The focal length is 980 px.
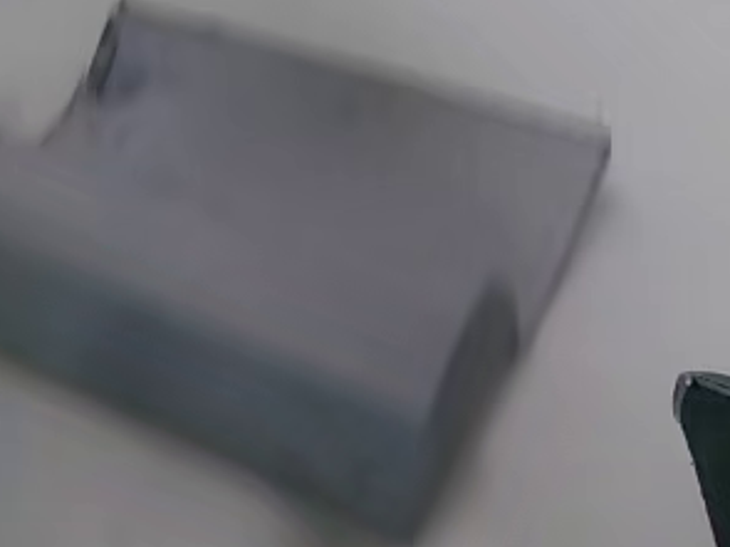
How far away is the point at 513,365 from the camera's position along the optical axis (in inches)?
8.52

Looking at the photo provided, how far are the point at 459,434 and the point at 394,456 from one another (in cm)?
1.5

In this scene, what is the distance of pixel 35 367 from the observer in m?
0.214

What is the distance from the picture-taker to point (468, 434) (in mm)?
203

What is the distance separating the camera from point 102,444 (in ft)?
0.653

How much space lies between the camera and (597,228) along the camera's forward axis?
0.250 meters

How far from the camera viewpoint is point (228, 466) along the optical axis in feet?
0.643

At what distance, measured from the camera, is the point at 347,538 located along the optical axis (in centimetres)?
18.6

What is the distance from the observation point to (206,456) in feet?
0.647

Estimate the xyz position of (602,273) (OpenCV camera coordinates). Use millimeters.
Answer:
(55, 1, 238)

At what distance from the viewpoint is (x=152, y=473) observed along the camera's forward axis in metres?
0.194

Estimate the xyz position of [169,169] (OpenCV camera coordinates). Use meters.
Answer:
(-0.052, -0.028, 0.259)

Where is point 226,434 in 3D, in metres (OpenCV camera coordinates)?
(-0.029, 0.034, 0.201)

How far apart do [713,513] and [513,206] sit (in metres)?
0.159
